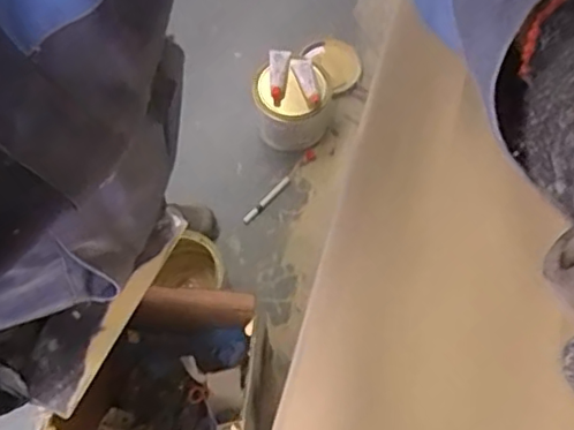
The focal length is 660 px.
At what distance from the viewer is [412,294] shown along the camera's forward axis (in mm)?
273

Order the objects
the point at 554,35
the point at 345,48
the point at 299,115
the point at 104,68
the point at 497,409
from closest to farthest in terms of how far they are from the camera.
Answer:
the point at 554,35 < the point at 497,409 < the point at 104,68 < the point at 299,115 < the point at 345,48

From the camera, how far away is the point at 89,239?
44.1 cm

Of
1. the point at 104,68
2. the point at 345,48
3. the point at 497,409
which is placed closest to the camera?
the point at 497,409

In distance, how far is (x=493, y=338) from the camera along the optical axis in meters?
0.218

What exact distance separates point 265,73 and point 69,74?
1136mm

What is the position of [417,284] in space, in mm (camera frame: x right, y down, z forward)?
(54, 29, 274)

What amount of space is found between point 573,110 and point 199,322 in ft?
3.694

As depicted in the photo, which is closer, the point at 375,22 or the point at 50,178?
the point at 50,178

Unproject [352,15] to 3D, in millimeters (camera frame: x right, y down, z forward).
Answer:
(163, -499, 1639)

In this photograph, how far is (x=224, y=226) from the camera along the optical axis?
141.2 centimetres

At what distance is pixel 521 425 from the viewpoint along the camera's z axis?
0.198 m

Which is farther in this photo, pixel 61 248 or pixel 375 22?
pixel 375 22

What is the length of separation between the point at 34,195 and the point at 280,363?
1009 millimetres

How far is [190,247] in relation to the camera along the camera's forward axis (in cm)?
134.6

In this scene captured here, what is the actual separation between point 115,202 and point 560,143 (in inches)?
13.97

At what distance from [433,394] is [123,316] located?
77.7 cm

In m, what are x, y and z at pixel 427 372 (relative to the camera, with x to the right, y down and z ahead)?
(0.051, 0.057, 0.239)

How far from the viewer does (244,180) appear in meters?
1.443

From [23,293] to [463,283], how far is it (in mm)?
311

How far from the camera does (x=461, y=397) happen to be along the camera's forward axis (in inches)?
8.61

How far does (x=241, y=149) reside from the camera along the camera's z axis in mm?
1473

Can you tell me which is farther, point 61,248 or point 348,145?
point 348,145
